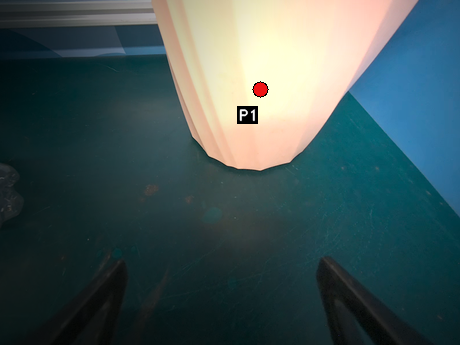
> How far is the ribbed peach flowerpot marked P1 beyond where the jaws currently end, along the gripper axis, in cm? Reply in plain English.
The ribbed peach flowerpot marked P1 is 6.7 cm ahead.
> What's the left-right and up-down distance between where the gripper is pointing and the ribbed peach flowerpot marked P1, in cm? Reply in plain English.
3.0 cm right and 6.9 cm up, then it's aligned.
